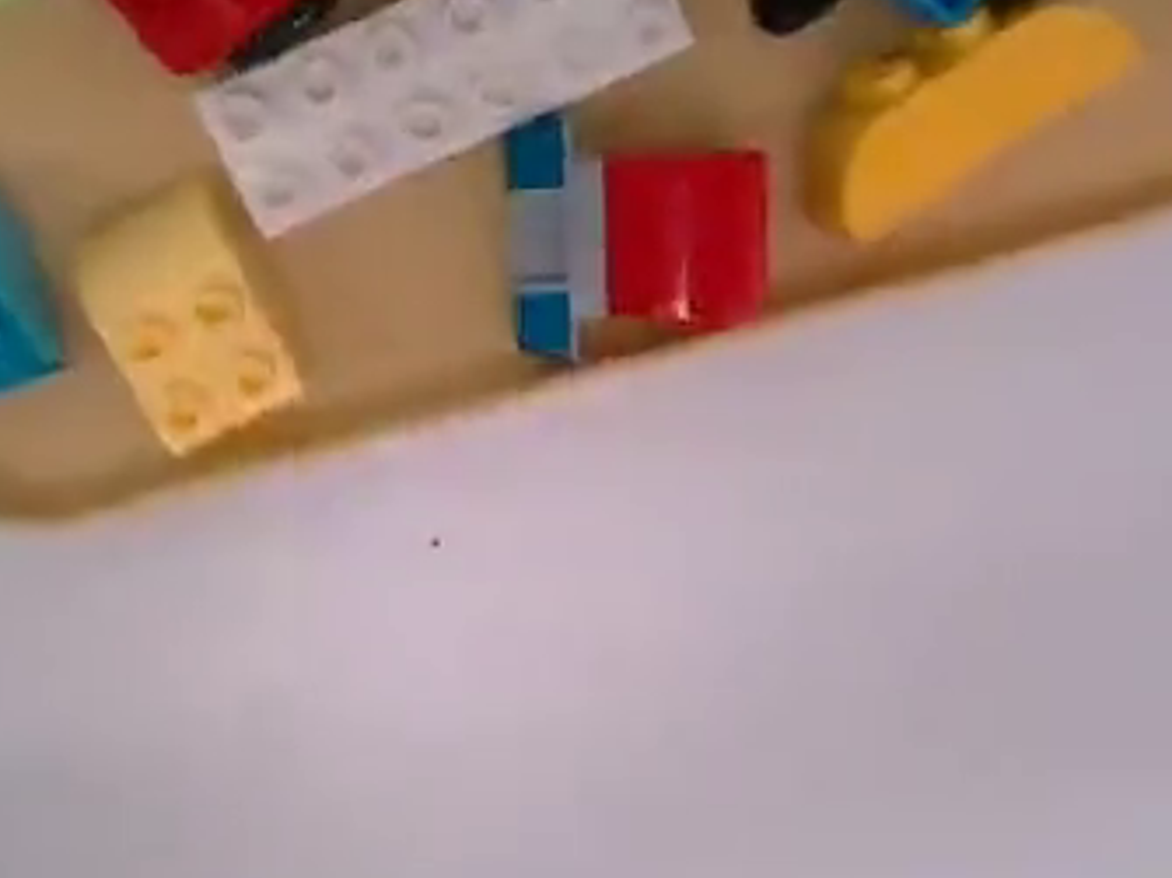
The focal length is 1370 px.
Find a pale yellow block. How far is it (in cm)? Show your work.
Pixel: (169, 292)
Endpoints: (132, 211), (237, 429)
Size in pixels = sqrt((237 - 132)^2 + (429 - 211)^2) = 242 px
Actual size ≈ 5.1 cm
Distance = focal length * actual size / size in pixels = 1370 * 5.1 / 242 = 28.9 cm
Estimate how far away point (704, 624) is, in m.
0.326
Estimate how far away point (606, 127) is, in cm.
29.4
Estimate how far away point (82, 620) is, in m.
0.322
